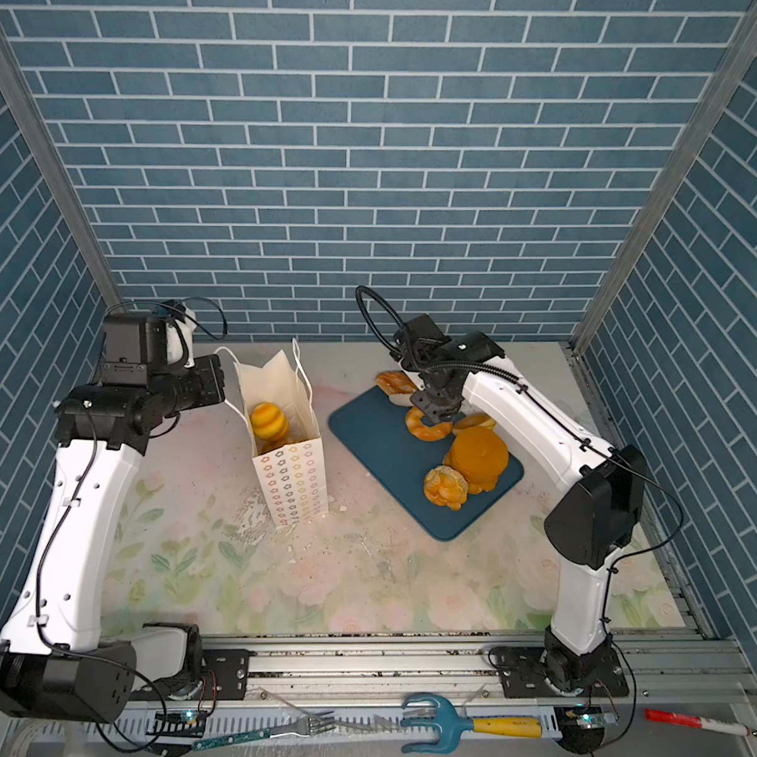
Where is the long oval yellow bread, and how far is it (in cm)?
(270, 426), 89.9 cm
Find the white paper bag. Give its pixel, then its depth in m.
(287, 447), 0.726 m
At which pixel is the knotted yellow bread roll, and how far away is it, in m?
(445, 486), 0.893 m
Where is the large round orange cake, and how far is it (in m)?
(481, 454), 0.923 m
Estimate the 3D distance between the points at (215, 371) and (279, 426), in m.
0.300
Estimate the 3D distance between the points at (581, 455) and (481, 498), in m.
0.457
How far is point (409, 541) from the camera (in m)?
0.902
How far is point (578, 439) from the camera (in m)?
0.521
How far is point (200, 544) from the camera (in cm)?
89.7
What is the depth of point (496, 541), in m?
0.901
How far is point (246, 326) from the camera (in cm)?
124.7
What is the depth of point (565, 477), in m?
0.521
